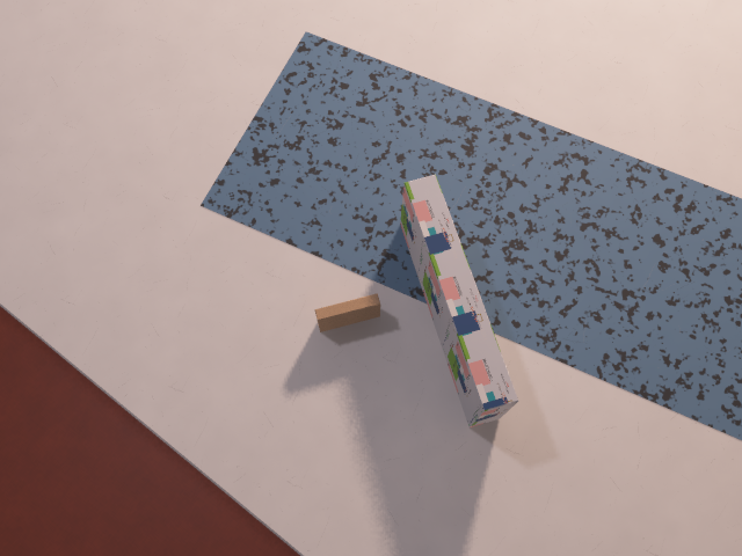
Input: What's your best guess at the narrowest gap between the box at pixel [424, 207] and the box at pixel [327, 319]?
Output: Approx. 5.1cm
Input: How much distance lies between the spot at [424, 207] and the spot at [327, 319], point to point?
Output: Approx. 14.4cm
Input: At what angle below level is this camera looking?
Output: Approx. 70°
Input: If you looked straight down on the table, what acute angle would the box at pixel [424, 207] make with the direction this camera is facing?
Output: Approx. 17°
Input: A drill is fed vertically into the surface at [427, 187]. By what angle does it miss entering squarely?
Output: Approx. 0°
